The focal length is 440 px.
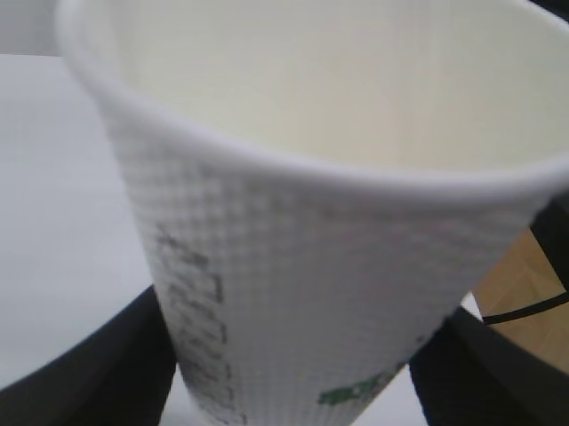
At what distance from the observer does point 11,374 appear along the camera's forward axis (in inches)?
8.92

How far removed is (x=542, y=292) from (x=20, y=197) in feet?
4.06

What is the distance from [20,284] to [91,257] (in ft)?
0.14

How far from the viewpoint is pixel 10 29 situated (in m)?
0.47

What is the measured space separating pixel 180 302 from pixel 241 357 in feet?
0.05

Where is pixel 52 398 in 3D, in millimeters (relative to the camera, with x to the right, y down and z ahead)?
(-36, 31, 67)

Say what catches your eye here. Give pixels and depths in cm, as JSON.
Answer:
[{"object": "cup", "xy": [329, 294], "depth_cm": 6.8}]

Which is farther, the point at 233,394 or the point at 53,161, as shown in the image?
the point at 53,161

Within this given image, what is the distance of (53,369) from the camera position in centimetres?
7.8

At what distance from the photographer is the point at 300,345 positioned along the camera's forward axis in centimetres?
7.7

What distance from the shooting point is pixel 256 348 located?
0.262ft

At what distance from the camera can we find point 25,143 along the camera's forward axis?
401 millimetres

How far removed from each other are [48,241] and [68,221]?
0.075ft

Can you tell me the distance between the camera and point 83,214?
329mm

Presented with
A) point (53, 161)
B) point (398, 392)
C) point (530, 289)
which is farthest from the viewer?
point (530, 289)

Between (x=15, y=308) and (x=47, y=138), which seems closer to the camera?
(x=15, y=308)

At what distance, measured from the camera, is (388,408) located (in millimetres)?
228

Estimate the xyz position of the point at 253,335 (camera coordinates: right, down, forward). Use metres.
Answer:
(-0.005, 0.024, 0.077)
